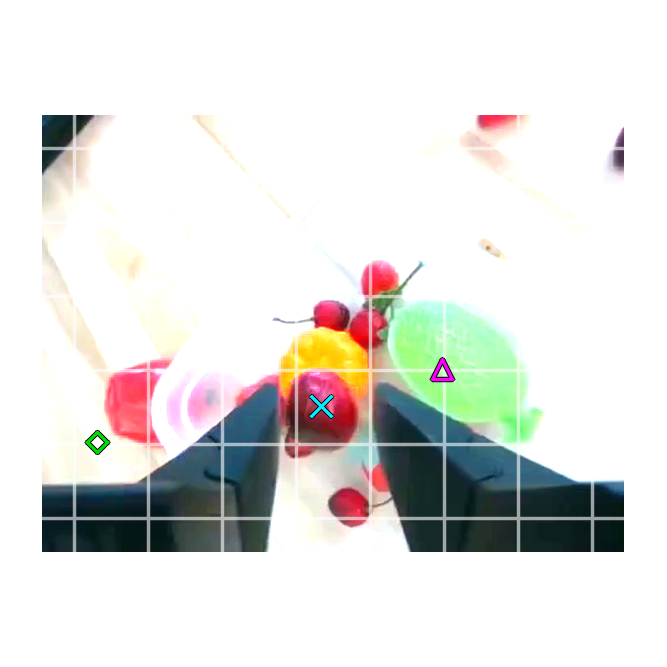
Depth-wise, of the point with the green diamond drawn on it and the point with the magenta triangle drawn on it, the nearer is the point with the magenta triangle drawn on it.
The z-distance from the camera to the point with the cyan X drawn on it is 4.4 inches.
